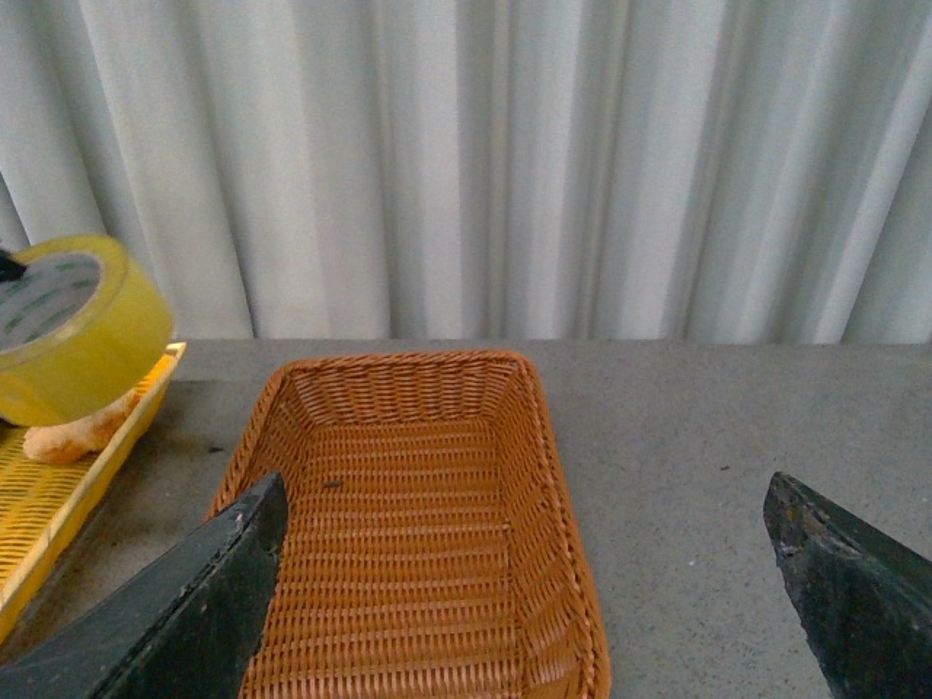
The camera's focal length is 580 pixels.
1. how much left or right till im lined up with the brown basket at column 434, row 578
31mm to the left
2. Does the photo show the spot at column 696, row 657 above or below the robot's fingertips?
below
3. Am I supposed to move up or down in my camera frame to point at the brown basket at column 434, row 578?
down
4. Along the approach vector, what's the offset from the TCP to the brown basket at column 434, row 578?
about 195mm
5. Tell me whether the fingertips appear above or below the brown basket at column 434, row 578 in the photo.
above
